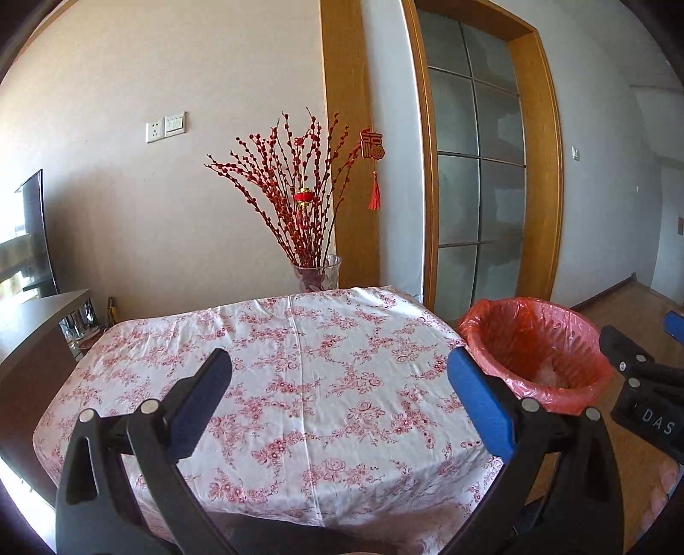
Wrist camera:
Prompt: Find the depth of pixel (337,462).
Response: Pixel (337,462) sits about 20.2 centimeters away.

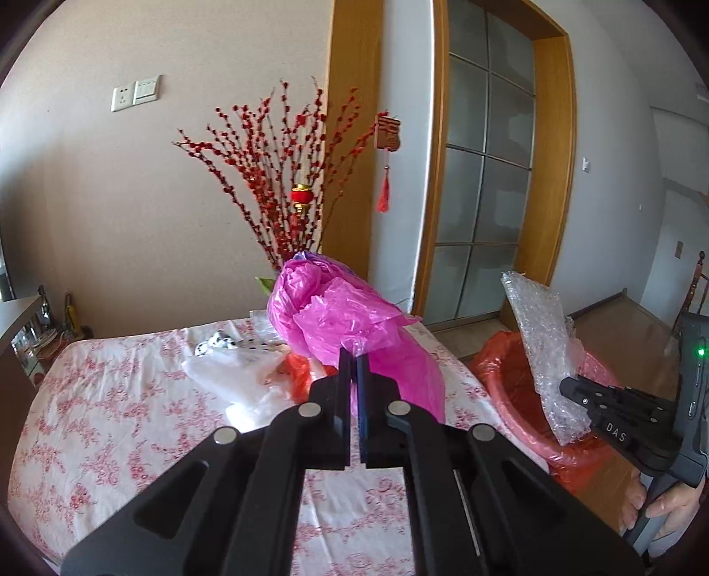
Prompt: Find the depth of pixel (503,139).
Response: Pixel (503,139) sits about 118.5 centimeters away.

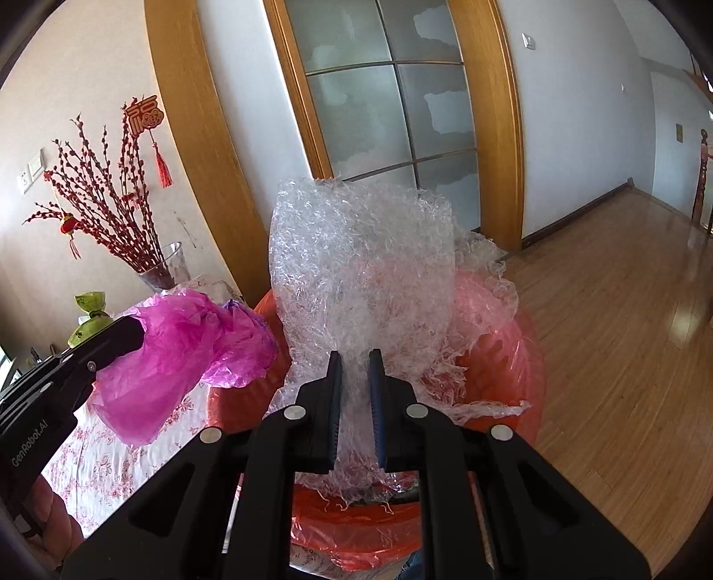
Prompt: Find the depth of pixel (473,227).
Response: Pixel (473,227) sits about 155.9 centimeters away.

